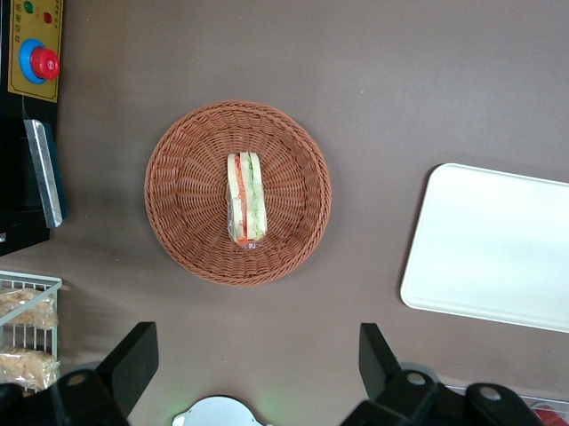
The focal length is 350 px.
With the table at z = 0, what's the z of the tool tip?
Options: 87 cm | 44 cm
44 cm
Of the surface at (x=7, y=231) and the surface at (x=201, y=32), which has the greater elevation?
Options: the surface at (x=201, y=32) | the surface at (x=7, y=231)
the surface at (x=7, y=231)
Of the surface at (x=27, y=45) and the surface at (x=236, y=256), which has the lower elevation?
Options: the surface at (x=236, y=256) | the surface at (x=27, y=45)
the surface at (x=236, y=256)
